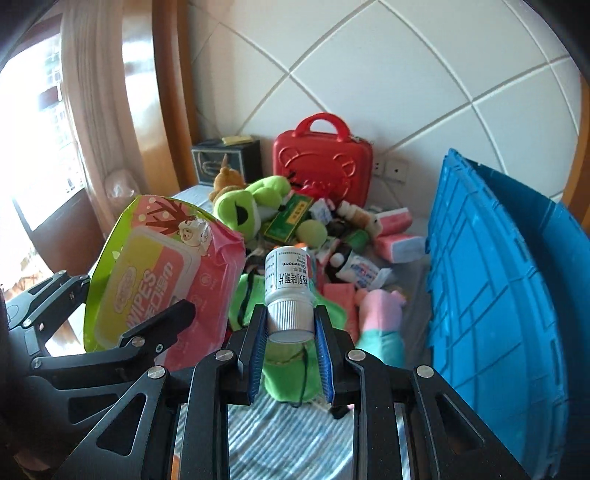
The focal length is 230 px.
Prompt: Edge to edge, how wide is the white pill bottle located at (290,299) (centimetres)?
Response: 2.7 centimetres

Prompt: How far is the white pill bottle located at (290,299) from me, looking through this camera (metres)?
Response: 0.115 metres

